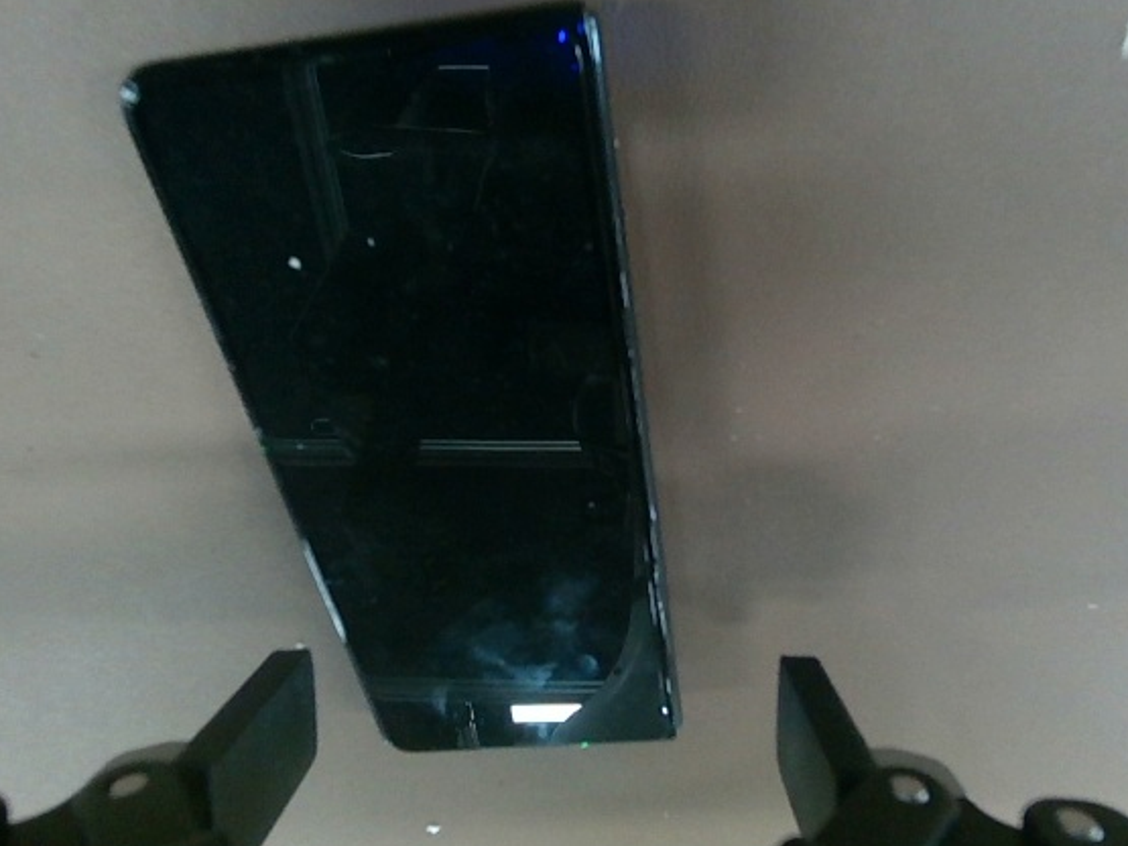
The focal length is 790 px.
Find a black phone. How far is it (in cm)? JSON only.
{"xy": [391, 202], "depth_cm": 11.6}
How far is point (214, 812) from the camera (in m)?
0.112
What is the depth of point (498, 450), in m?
0.140
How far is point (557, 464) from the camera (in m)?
0.142
